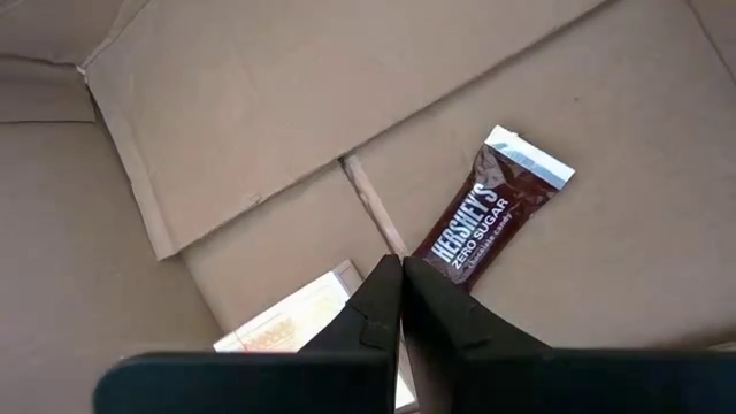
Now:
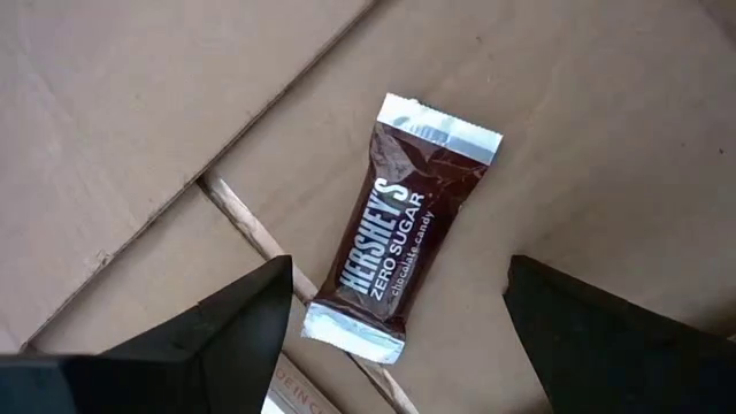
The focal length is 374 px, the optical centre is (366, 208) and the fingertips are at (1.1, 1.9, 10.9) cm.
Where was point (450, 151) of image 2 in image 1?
[533, 174]
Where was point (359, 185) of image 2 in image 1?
[460, 184]
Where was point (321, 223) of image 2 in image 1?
[425, 206]
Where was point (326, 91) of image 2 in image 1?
[453, 113]
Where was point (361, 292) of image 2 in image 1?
[445, 261]
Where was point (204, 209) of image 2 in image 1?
[338, 179]
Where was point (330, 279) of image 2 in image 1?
[423, 246]
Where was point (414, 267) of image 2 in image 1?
[488, 250]
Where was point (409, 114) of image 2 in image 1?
[509, 142]
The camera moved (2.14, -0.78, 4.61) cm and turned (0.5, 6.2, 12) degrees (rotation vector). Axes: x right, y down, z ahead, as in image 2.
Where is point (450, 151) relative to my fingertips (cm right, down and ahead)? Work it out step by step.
Match in image 1: (533, 174)
Lens distortion: small
With the camera's turn undone = (533, 174) rotated by (-0.5, -6.2, -12) degrees = (477, 150)
Disparity in x = 477 - 450 = 27 px
Pixels from centre = 477 - 366 = 111 px
Depth = (focal length * move right - pixels from centre * move ahead) / disparity = (374 * 2.14 - 111 * 4.61) / 27 = (800.36 - 511.71) / 27 = 288.65 / 27 = 10.7 cm
Right of the camera = (x - centre x) * depth / focal length = (450 - 366) * 10.7 / 374 = 2.4 cm
Down from the camera = (y - centre y) * depth / focal length = (151 - 208) * 10.7 / 374 = -1.6 cm
Offset = (right, down, depth) - fingertips = (2.4, -1.6, 10.7) - (1.1, 1.9, 10.9) = (1.3, -3.5, -0.2) cm
Would the fingertips close on that exact spot? no
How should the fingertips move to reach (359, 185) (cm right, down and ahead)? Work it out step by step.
Match in image 1: (460, 184)
Lens distortion: small
With the camera's turn undone = (460, 184) rotated by (-0.5, -6.2, -12) degrees = (412, 173)
Disparity in x = 412 - 359 = 53 px
Pixels from centre = 412 - 366 = 46 px
Depth = (focal length * move right - pixels from centre * move ahead) / disparity = (374 * 2.14 - 46 * 4.61) / 53 = (800.36 - 212.06) / 53 = 588.3 / 53 = 11.1 cm
Right of the camera = (x - centre x) * depth / focal length = (359 - 366) * 11.1 / 374 = -0.2 cm
Down from the camera = (y - centre y) * depth / focal length = (185 - 208) * 11.1 / 374 = -0.7 cm
Offset = (right, down, depth) - fingertips = (-0.2, -0.7, 11.1) - (1.1, 1.9, 10.9) = (-1.3, -2.6, 0.2) cm
Would the fingertips close on that exact spot? no
